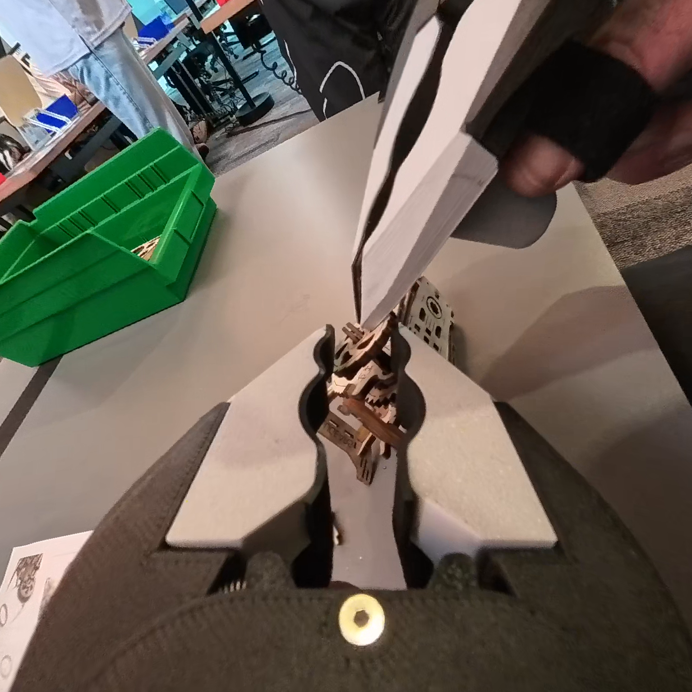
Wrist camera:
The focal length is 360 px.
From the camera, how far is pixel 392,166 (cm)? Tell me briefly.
I'd say 12.3 centimeters.
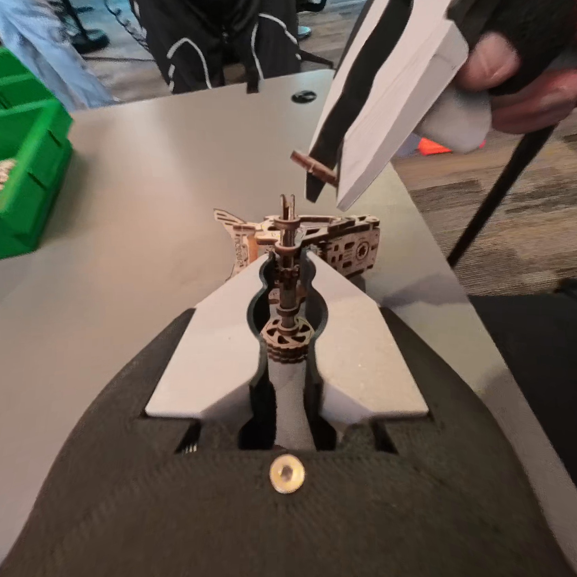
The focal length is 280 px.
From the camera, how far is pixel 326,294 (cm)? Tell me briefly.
I'd say 10.0 centimeters.
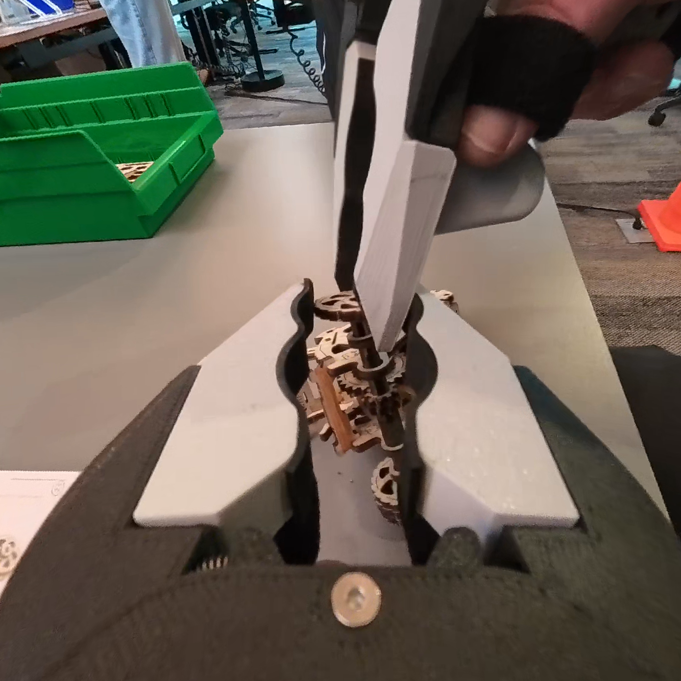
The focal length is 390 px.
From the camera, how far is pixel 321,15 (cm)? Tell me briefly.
I'd say 87.3 centimeters.
